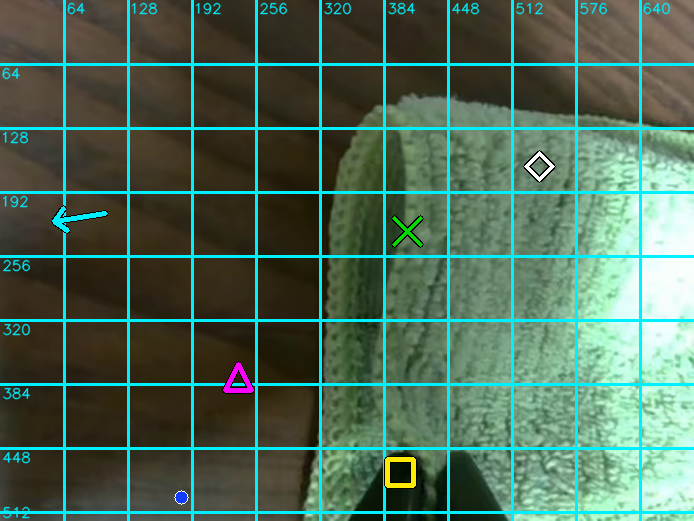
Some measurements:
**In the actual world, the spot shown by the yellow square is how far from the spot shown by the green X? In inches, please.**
1.7

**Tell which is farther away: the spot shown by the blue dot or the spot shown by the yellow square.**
spot shown by the blue dot

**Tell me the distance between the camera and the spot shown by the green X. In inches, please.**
4.3

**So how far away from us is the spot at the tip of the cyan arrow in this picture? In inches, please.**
3.9

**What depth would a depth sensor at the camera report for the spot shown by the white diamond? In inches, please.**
4.7

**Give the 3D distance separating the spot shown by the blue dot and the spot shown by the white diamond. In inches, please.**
3.5

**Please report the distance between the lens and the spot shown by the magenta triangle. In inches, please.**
4.5

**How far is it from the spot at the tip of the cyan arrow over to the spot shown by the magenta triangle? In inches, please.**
1.5

